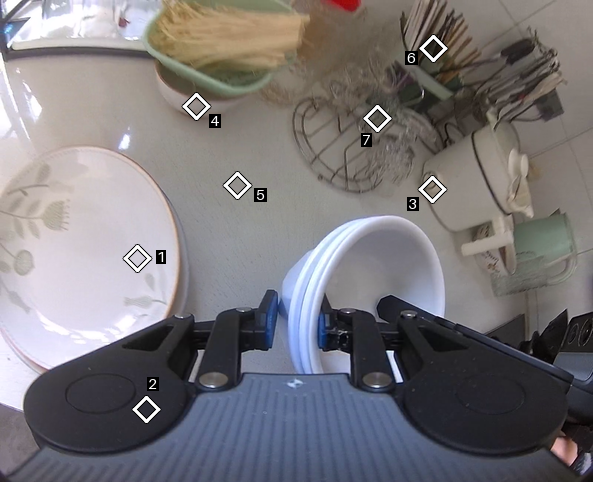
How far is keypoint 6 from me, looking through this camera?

357 millimetres.

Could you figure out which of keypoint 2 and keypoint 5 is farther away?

Keypoint 5.

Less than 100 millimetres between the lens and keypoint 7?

No.

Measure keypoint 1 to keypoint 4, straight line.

160 millimetres.

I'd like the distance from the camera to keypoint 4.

250 millimetres.

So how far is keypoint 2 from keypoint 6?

544 millimetres.

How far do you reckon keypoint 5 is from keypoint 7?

214 millimetres.

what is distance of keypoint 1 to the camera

221 millimetres.

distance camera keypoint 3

461 millimetres.

